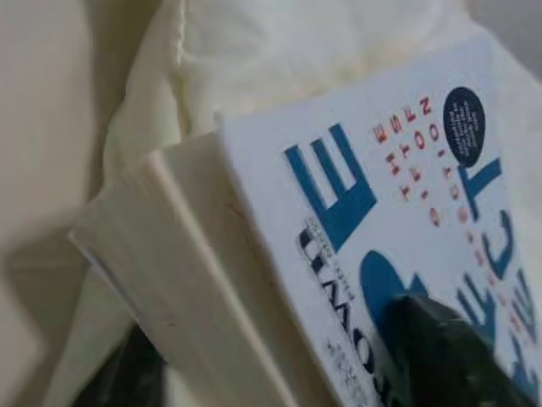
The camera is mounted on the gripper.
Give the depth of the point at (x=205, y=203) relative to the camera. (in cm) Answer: 8.2 centimeters.
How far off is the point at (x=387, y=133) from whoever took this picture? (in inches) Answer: 5.1 inches.
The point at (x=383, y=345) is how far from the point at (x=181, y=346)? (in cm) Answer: 4.0 centimeters.
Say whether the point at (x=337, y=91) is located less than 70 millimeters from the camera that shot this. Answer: No.
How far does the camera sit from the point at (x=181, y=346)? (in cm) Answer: 8.7 centimeters.
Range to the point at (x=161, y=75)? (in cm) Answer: 12.0 centimeters.
